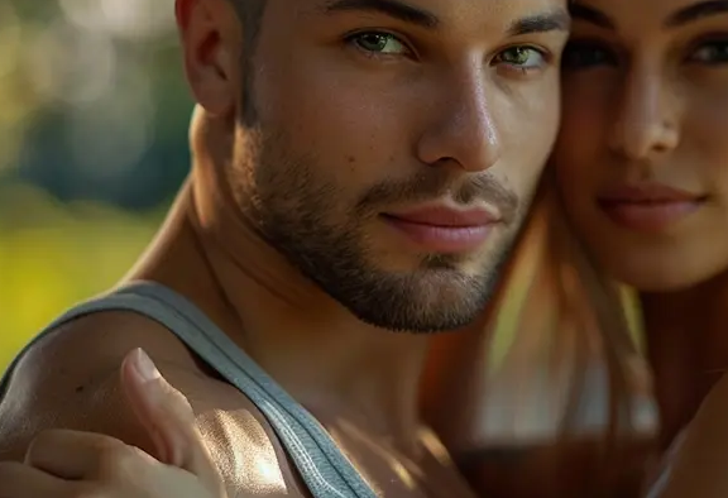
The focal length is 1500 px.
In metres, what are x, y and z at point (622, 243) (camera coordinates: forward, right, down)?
(2.61, 0.45, -0.01)

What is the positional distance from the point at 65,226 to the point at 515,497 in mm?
14357

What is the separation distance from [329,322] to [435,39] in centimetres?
52

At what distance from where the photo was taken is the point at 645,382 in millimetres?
3124

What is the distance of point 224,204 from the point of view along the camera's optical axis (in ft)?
8.19

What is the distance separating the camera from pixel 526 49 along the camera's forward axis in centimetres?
237

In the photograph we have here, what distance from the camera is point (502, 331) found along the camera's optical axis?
10.5 ft

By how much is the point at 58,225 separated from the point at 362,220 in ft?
48.5

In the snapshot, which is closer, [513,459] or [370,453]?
[370,453]

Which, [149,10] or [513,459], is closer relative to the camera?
[513,459]

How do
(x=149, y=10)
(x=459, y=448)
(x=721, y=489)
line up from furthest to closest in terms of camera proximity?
(x=149, y=10) > (x=459, y=448) > (x=721, y=489)

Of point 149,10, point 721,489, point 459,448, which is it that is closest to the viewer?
point 721,489

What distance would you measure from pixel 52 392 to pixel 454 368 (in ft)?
4.17

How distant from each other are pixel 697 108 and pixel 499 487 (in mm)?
937

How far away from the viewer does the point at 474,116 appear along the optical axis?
222 centimetres

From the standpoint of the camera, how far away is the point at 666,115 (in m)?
2.46

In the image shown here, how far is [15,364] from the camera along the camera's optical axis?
2.25m

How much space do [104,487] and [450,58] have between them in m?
0.84

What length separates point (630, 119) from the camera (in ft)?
8.03

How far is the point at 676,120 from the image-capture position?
2472 millimetres

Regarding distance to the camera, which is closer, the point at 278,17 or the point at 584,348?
the point at 278,17

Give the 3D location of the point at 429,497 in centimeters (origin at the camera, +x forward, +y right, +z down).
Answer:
(259, 11, 42)

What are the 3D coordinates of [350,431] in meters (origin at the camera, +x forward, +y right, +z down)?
(2.48, -0.02, 0.30)
